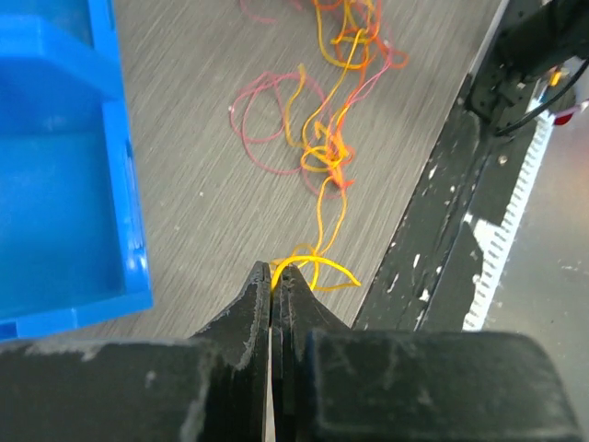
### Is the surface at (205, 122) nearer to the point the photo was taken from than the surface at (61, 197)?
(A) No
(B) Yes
(A) No

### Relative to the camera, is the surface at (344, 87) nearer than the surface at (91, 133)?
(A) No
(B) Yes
(A) No

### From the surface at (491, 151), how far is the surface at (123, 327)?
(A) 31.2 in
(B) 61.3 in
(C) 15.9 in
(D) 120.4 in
(C) 15.9 in

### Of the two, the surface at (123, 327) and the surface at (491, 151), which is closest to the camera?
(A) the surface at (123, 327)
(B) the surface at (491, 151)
(A) the surface at (123, 327)

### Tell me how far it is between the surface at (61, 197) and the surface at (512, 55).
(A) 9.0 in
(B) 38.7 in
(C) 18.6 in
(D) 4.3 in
(C) 18.6 in

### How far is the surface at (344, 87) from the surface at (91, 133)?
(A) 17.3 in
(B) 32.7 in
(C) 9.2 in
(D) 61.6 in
(C) 9.2 in

